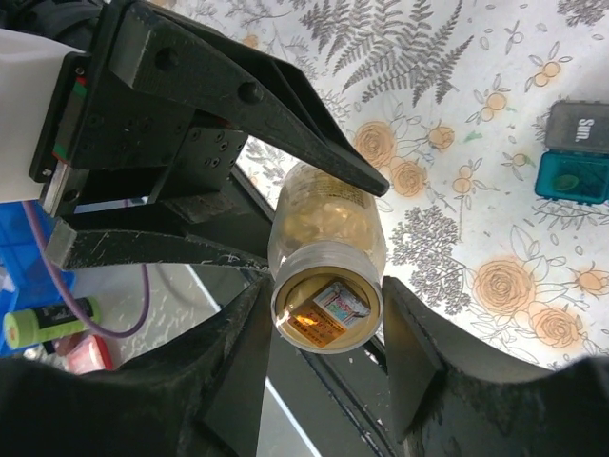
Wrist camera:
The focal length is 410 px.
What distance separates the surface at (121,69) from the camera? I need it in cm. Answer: 12.7
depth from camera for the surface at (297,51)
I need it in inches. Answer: 14.7
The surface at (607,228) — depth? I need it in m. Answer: 0.239
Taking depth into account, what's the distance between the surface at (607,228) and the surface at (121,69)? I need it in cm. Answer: 27.0
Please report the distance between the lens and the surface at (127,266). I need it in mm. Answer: 576
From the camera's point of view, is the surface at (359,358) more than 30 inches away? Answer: no
